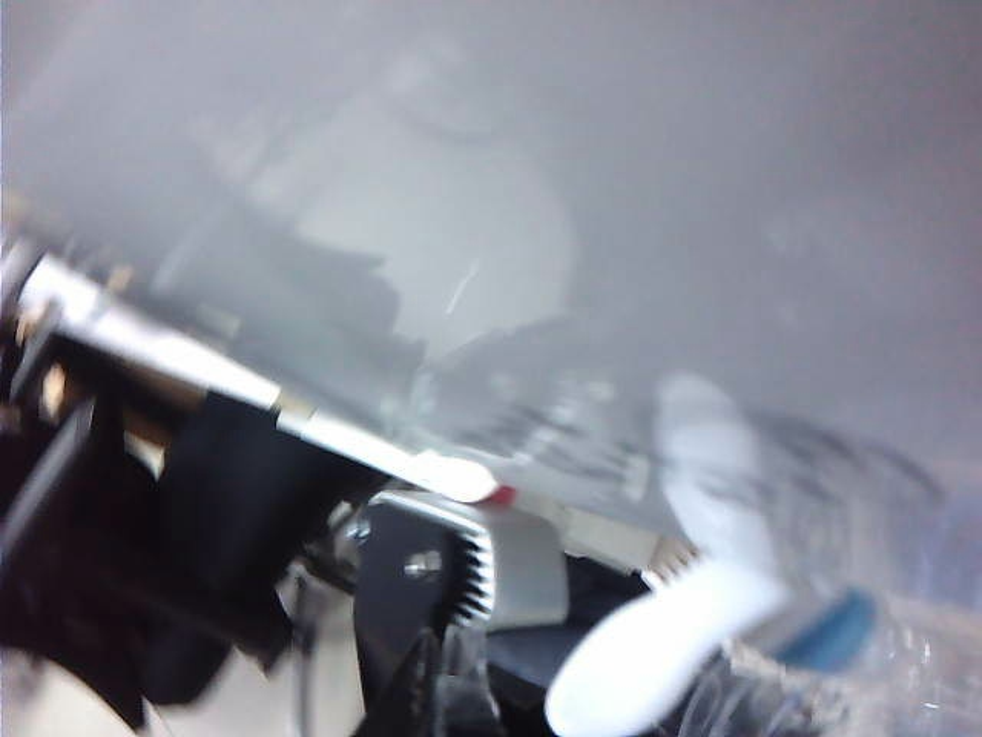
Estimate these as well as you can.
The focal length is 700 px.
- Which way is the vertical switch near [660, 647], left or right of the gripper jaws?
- right
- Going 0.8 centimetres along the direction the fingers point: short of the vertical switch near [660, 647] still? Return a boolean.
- true
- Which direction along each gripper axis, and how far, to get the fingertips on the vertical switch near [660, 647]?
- 3.7 centimetres right, 2.6 centimetres down and 1.9 centimetres forward
